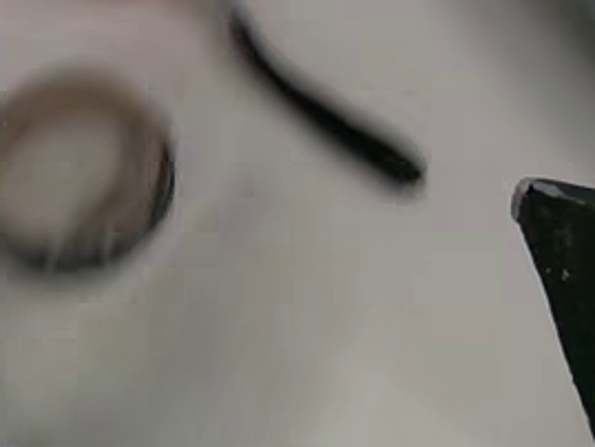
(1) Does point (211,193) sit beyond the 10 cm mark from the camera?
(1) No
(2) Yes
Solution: 2
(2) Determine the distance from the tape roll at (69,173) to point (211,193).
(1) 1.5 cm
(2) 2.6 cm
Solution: 2
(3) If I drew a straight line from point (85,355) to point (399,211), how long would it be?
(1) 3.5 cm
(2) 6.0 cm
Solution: 2
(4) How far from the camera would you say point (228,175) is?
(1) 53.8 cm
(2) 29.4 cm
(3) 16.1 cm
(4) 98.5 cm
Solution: 3
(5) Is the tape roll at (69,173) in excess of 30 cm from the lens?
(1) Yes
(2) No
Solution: 2
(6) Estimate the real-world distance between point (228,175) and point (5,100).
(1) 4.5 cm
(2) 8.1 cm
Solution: 1
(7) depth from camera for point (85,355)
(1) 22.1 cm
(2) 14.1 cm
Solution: 2
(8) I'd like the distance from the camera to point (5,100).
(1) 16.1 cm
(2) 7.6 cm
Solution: 1
